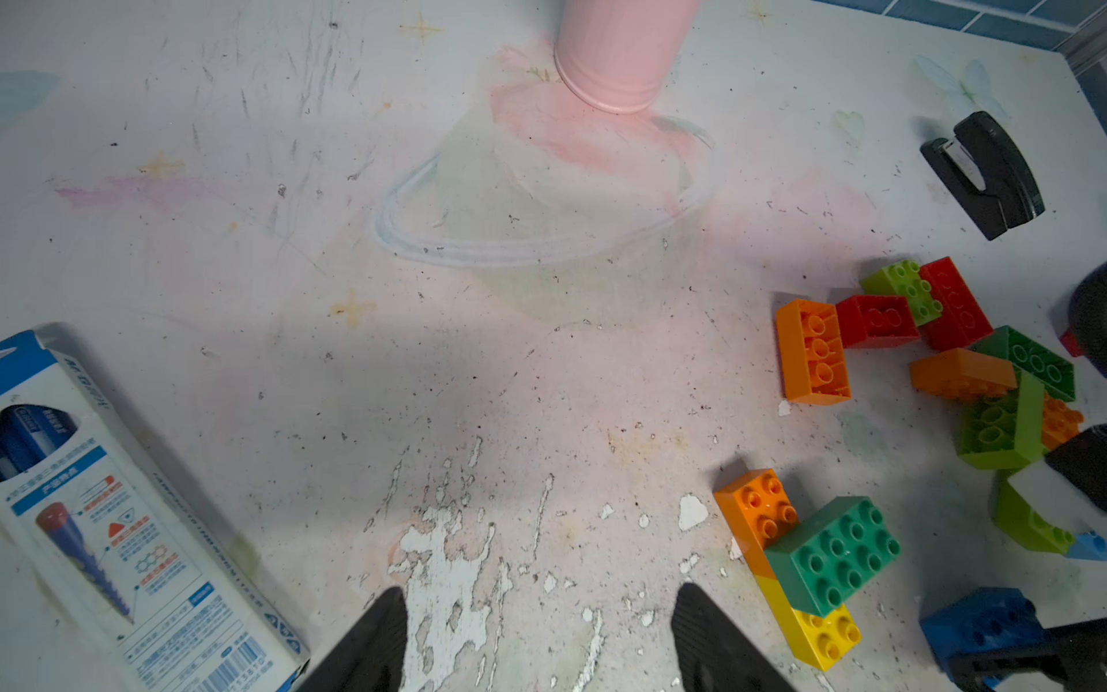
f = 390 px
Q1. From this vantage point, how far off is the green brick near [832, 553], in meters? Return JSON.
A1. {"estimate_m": 0.200}

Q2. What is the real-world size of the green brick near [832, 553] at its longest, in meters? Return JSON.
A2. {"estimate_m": 0.065}

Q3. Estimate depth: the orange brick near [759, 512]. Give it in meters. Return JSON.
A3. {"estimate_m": 0.223}

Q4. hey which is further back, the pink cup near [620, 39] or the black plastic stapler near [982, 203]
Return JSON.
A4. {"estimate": "black plastic stapler"}

